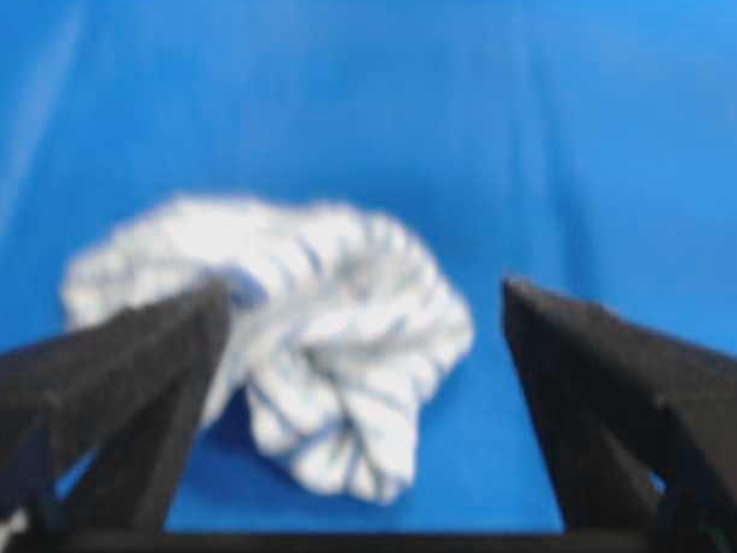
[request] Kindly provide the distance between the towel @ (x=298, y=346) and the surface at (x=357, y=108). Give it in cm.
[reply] 19.7 centimetres
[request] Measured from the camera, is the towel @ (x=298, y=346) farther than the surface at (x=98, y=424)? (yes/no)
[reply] yes
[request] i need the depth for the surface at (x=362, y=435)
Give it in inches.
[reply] 11.3 inches
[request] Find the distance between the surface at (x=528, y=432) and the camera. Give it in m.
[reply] 0.321 metres
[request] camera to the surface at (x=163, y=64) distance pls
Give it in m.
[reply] 0.455 metres
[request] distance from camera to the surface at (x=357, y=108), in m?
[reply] 0.438 metres
